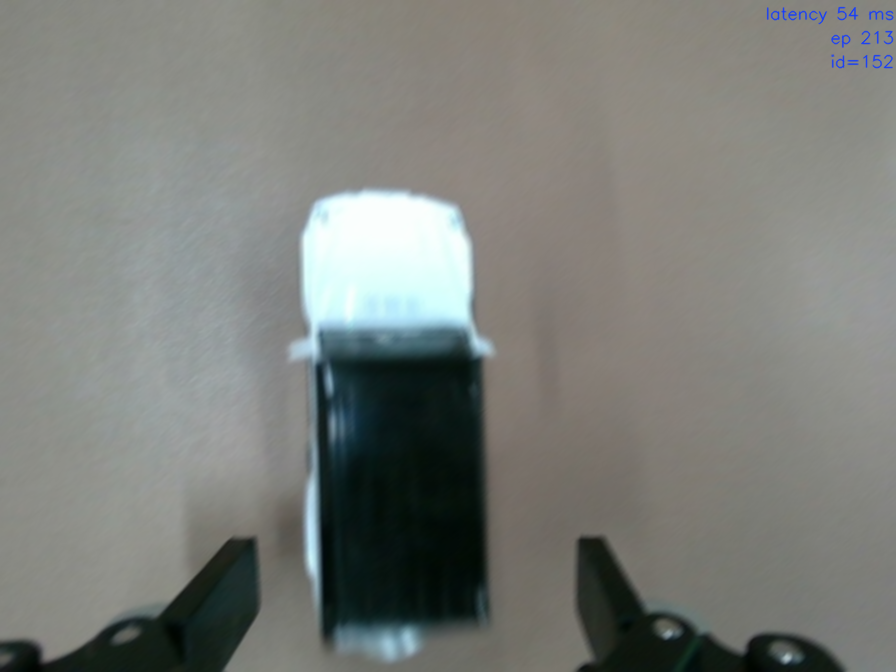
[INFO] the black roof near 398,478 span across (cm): 3.8
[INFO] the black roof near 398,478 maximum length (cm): 6.6
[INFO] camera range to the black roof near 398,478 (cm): 12.4
